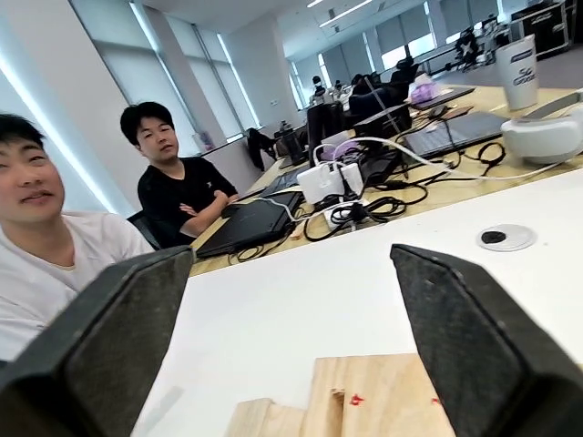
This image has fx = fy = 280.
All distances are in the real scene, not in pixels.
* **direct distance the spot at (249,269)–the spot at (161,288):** 468 mm
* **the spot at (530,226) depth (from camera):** 328 mm
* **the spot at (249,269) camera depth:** 538 mm
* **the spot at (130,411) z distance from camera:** 64 mm
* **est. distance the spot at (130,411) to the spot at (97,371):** 16 mm
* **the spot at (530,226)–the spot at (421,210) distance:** 166 mm
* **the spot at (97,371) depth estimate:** 55 mm
